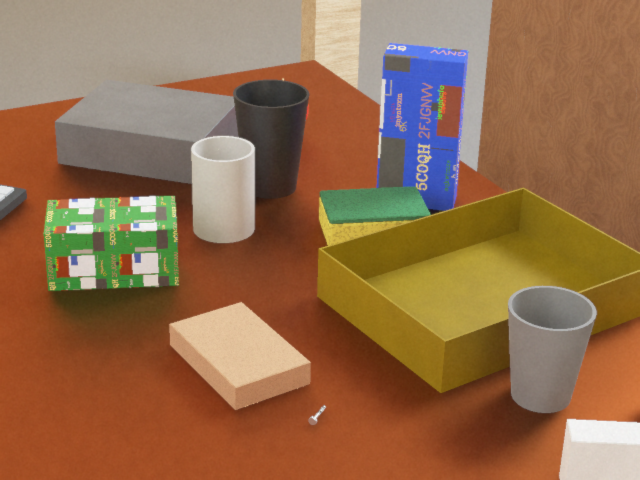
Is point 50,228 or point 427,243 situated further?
point 427,243

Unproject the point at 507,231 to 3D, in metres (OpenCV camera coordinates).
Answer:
(0.199, -0.009, 1.389)

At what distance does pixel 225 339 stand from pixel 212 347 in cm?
1.7

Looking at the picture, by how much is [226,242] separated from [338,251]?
0.508 feet

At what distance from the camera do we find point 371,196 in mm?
1391

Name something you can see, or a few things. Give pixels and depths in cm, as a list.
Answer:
- sponge (367,210): 136.1 cm
- box (111,243): 125.2 cm

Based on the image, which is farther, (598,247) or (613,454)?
(598,247)

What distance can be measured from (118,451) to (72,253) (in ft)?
0.876

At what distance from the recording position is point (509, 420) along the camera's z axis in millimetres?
1100

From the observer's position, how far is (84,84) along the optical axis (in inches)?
140.39

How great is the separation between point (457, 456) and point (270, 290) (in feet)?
0.995

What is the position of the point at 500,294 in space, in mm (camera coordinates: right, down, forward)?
(177, 53, 1279)

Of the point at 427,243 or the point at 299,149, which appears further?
the point at 299,149

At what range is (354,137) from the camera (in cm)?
161.5

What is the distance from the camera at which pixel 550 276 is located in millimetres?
1313

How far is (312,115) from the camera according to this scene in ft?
5.491

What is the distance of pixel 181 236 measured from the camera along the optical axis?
54.13 inches

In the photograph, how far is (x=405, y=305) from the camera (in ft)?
4.121
